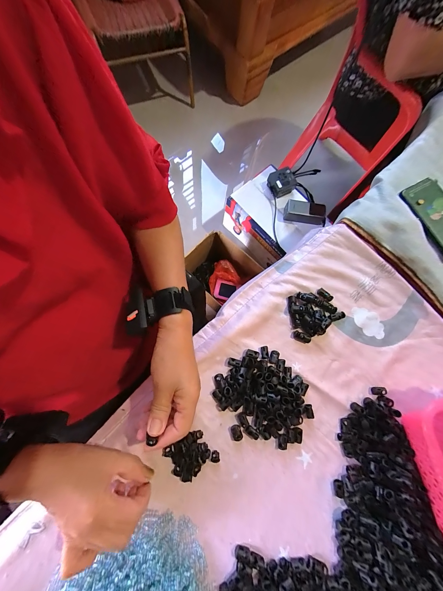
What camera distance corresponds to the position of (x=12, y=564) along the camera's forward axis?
0.905 feet

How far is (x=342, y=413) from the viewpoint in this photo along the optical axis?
35.5 cm

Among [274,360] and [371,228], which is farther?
[371,228]

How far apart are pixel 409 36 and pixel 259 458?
836 millimetres

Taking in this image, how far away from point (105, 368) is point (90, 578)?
250 mm

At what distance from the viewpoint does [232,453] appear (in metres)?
0.327

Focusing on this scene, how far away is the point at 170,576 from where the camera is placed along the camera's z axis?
27.9cm

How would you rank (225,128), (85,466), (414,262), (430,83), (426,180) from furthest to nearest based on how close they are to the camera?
1. (225,128)
2. (430,83)
3. (426,180)
4. (414,262)
5. (85,466)

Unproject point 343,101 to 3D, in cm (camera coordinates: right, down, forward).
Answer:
(35.4, -56.4, 64.6)

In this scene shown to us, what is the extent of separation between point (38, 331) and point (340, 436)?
0.455 m

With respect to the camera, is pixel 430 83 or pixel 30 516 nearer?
pixel 30 516

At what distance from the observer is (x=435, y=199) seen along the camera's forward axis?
425mm

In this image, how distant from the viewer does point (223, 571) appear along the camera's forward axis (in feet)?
0.977

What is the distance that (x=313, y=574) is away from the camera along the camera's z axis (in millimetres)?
302

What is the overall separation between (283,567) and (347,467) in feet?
0.510

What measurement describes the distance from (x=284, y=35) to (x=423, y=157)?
2.965 feet

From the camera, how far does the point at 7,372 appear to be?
0.277 metres

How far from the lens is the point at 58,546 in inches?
11.29

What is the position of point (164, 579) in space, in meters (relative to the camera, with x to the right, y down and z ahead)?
(-0.071, 0.353, 0.277)

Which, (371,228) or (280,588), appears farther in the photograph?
(371,228)

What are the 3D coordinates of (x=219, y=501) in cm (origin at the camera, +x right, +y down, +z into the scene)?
(-0.3, 29.2, 31.5)

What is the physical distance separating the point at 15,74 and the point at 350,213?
47.7 centimetres

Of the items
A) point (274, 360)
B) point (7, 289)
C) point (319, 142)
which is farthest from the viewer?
point (319, 142)
